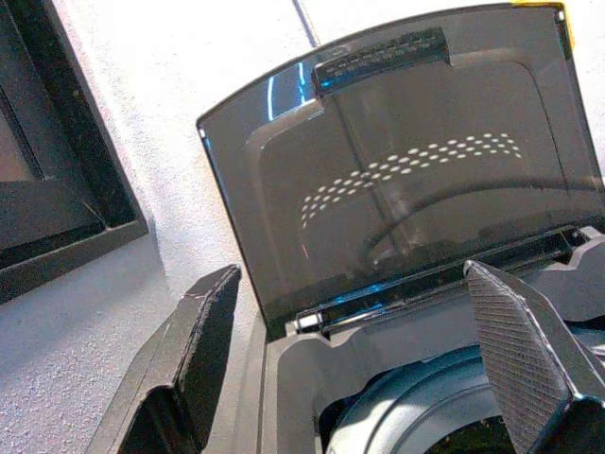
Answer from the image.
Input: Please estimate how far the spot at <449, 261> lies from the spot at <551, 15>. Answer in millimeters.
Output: 294 mm
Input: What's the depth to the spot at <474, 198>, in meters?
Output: 0.460 m
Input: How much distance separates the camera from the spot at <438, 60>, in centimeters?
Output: 41.7 cm
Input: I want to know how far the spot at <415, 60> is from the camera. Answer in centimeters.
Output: 41.7 cm
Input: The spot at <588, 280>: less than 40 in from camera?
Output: yes
